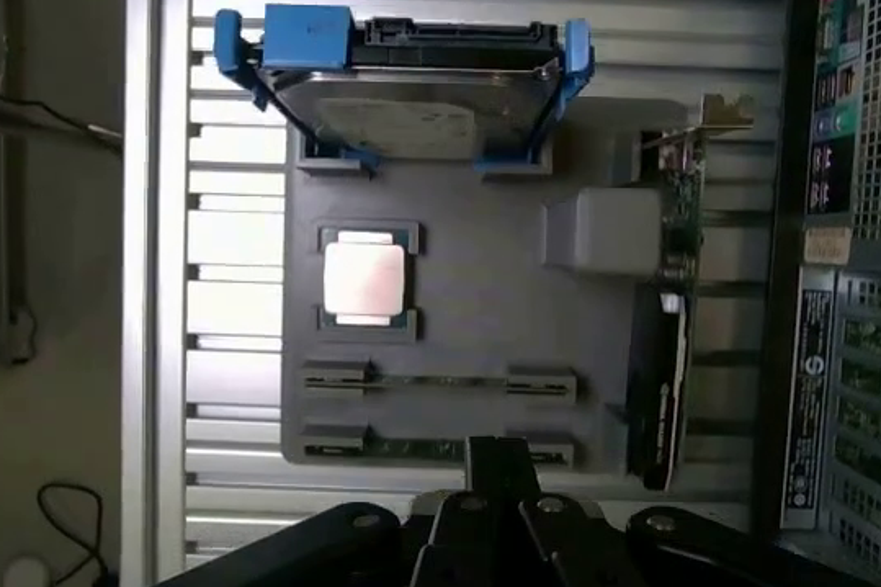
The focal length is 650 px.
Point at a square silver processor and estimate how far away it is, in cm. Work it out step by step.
Location: (362, 270)
Edges: (364, 242), (364, 324)
Span in pixels = 324 - 242 = 82 px
Real span ≈ 4.3 cm
Distance = focal length × real span / span in pixels = 650 × 4.3 / 82 = 34.1 cm
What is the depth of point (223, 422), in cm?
36.8
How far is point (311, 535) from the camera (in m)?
0.10
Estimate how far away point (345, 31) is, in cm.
19.7
